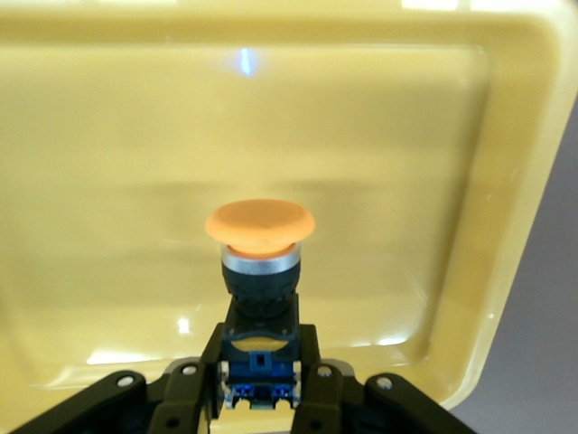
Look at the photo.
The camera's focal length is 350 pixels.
less depth (the yellow-orange cap at x=260, y=243 vs the spot at pixel x=508, y=31) ... yellow-orange cap at x=260, y=243
depth of the spot at pixel x=226, y=354 (centimetres) ... 13
estimated depth of the spot at pixel x=163, y=155 (centimetres) ... 18
depth reading for the spot at pixel x=350, y=376 (centimetres) ... 12
depth to the spot at pixel x=199, y=406 (centimetres) ... 9
depth of the spot at pixel x=299, y=245 (centimetres) ... 14
